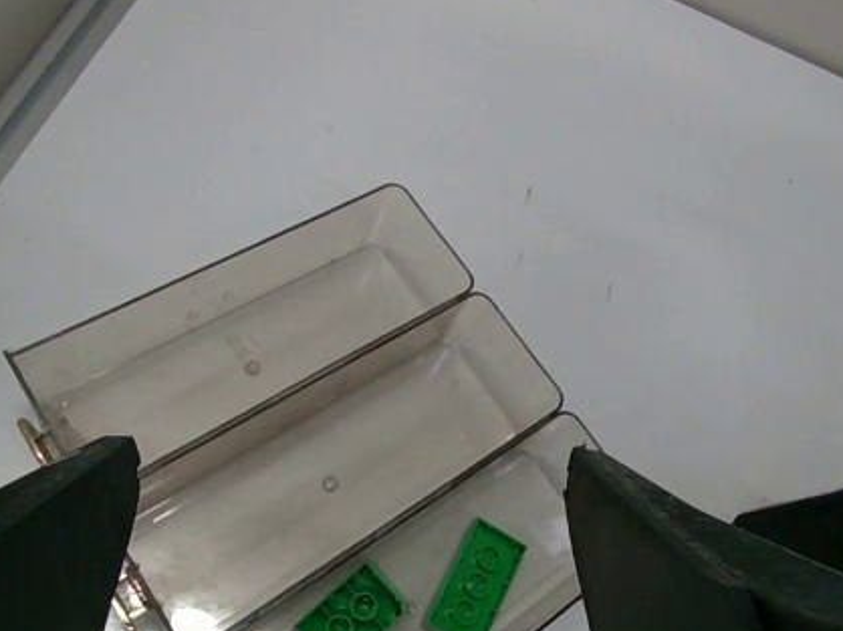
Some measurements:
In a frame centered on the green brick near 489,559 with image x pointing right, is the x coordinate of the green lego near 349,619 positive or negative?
negative

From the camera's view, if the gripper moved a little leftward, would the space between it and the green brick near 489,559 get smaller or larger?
larger

